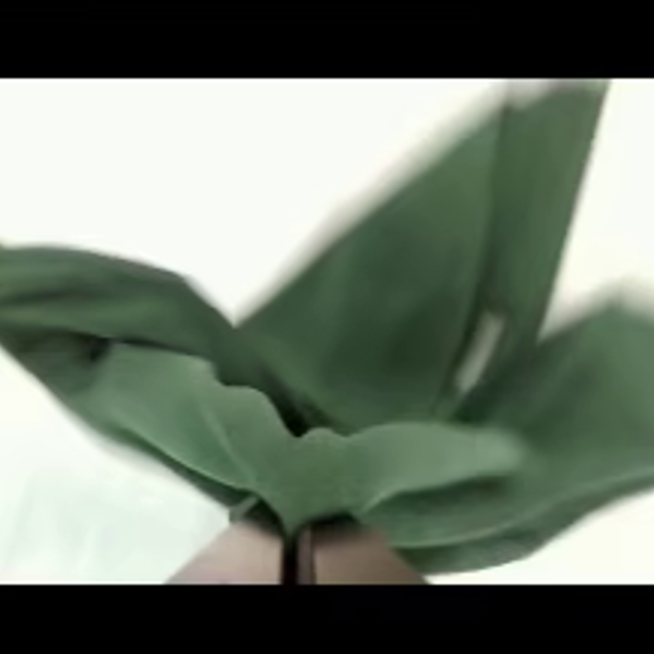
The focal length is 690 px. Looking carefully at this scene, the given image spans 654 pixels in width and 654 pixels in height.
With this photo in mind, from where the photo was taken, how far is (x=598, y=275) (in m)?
0.46

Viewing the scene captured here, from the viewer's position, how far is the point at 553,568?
441 millimetres

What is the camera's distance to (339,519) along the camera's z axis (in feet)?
0.55

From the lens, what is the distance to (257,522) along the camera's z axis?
16.0 cm

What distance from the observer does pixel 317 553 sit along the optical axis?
5.87 inches

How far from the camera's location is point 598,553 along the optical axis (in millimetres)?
436
